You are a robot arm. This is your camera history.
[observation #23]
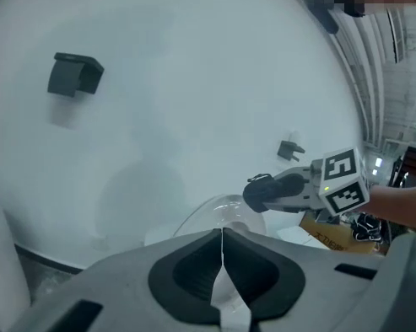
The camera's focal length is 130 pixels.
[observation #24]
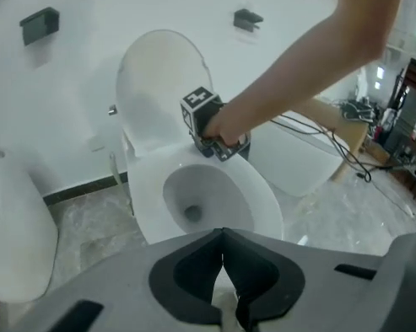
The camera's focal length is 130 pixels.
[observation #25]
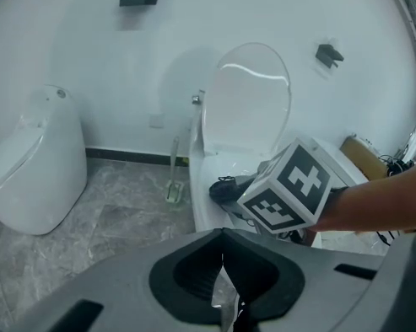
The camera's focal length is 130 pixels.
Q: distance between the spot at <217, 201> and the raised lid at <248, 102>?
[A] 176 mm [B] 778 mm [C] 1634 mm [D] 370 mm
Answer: D
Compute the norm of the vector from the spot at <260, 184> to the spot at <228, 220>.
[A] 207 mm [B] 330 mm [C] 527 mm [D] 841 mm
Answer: A
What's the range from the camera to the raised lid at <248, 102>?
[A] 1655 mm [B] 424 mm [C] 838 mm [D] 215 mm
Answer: B
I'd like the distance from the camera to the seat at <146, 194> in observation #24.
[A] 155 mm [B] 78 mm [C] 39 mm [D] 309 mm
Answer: D
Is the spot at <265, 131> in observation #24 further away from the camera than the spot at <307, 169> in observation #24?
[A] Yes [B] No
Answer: A
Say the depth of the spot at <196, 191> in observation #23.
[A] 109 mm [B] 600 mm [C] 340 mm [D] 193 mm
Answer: B
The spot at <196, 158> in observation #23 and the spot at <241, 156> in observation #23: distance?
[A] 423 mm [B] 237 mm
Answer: B
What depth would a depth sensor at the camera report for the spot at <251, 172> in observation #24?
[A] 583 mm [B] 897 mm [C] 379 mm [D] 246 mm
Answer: C
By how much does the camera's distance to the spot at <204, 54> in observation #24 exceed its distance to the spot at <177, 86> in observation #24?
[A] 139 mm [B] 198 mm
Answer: B
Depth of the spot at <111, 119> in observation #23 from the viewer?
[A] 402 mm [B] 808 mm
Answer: A
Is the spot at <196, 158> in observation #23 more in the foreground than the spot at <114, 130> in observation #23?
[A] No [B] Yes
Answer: A
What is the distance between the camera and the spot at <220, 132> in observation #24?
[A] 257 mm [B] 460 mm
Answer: A
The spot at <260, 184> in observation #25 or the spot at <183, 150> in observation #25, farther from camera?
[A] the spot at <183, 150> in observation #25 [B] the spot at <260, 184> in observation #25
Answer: A
